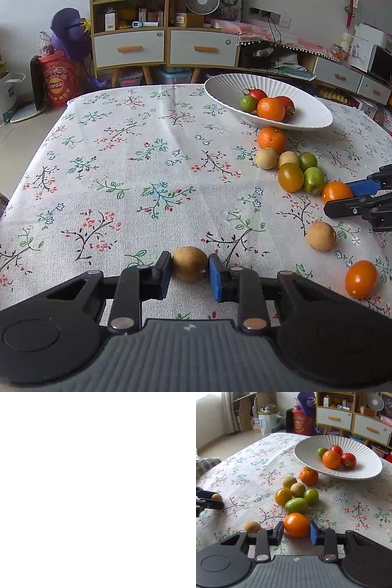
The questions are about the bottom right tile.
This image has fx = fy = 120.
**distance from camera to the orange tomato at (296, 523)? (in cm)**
12.7

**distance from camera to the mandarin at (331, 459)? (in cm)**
22.3

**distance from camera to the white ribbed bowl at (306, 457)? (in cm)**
24.4

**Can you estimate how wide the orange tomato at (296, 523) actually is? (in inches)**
1.3

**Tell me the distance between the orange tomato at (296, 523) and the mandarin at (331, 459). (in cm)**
16.2

